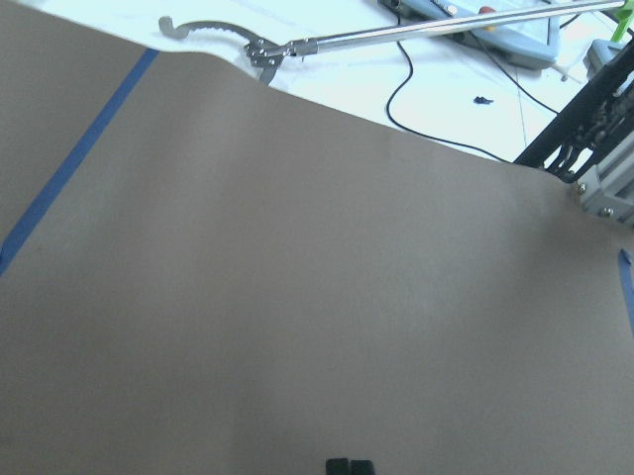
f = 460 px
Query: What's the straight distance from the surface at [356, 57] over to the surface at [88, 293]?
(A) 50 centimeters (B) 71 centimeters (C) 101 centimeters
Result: A
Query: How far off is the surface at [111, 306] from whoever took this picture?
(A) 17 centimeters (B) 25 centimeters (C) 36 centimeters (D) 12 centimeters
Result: B
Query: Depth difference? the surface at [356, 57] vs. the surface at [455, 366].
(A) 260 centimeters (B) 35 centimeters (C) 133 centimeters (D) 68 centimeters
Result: B
